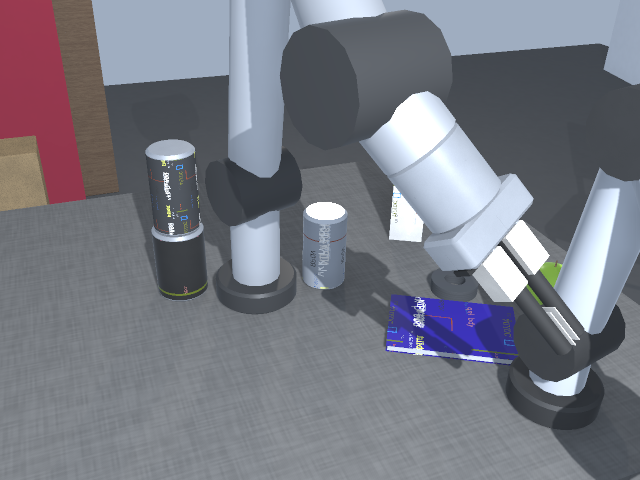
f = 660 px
Measure the straight-line distance from the book @ 451,329 to the can @ 180,265. (Unit: cm)
39.4 centimeters

the depth at the spot at pixel 580,381? (Unit: cm)
76.5 centimeters

Judge whether the spot at pixel 396,226 lies more than 50 centimeters away from the camera.
yes

Would you say the book @ 451,329 lies more than 72 centimeters from where the camera is?
yes

Where along the depth axis is the can @ 180,265, counting from the camera? (Unit: cm)
94.0 centimeters

Estimate the distance that separates the spot at pixel 580,381 and the spot at pixel 27,20. (Unit: cm)
271.6 centimeters

